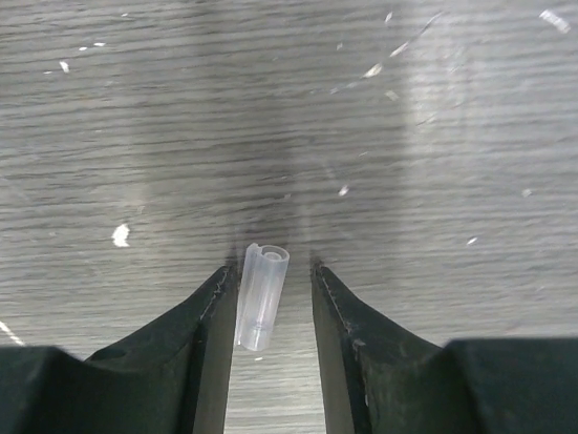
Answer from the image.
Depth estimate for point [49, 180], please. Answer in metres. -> Looks like 0.136m.
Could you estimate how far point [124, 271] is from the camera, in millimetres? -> 150mm, roughly.
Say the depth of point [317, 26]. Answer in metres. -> The depth is 0.119m.
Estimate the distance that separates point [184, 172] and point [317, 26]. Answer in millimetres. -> Somewhere around 61mm.
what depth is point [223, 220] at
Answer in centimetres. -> It's 14.2cm away.
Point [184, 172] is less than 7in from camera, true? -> Yes
